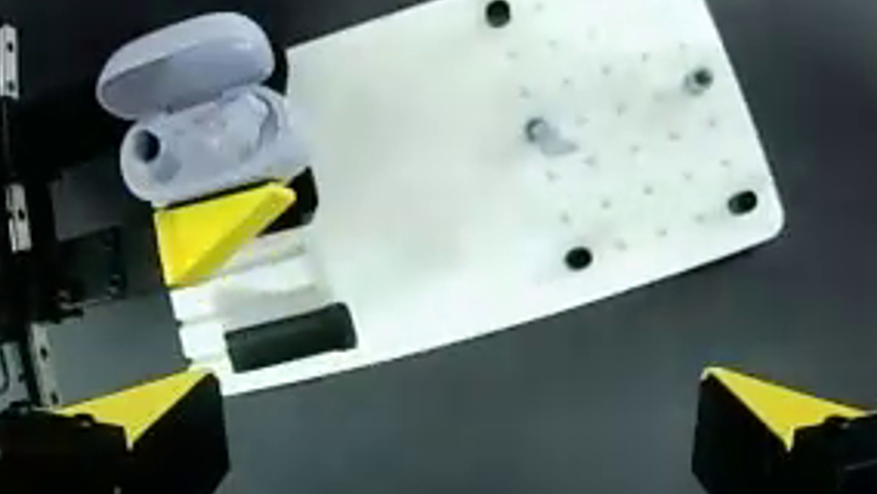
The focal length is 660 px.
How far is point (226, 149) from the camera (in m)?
0.15
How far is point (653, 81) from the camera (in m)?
0.30
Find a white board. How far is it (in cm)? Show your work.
Location: (452, 220)
Edge pixels: (396, 14), (500, 327)
Apparent span = sqrt((500 - 396)^2 + (327 - 14)^2) = 330 px
True span: about 15.8 cm
Depth = focal length * true span / apparent span = 660 * 15.8 / 330 = 31.6 cm
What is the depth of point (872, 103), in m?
0.29
